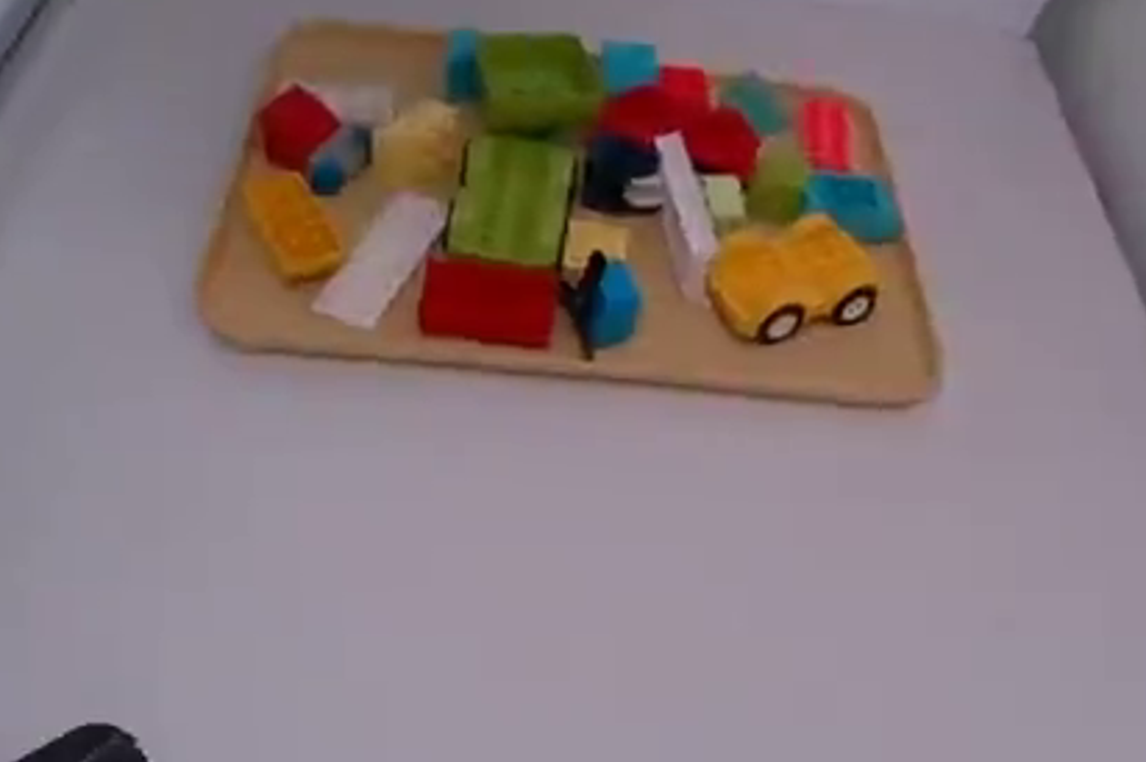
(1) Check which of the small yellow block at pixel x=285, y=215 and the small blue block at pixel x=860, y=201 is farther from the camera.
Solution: The small blue block
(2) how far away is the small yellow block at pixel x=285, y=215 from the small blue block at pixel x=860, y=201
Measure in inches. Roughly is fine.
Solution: 13 in
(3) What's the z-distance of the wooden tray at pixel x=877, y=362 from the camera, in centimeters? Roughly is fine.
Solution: 58 cm
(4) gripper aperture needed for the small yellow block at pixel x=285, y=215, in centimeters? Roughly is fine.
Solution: 3 cm
